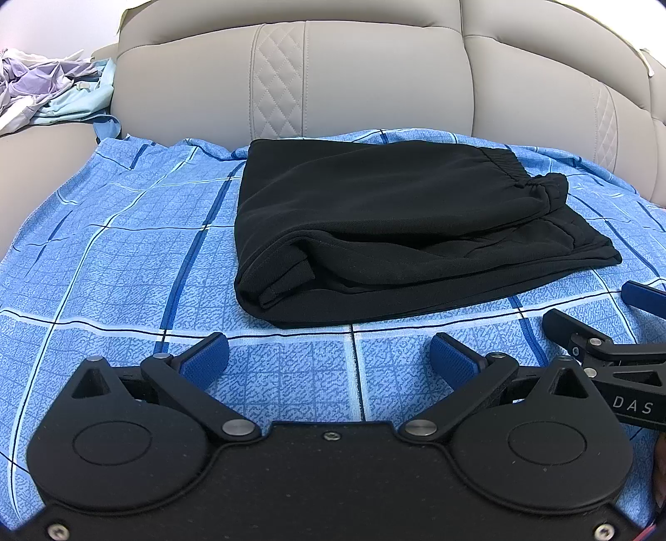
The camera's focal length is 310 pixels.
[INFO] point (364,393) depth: 135 mm
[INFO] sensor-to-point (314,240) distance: 154 mm
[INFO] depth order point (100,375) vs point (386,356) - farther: point (386,356)
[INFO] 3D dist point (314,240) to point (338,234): 17 mm
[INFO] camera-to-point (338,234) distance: 166 mm
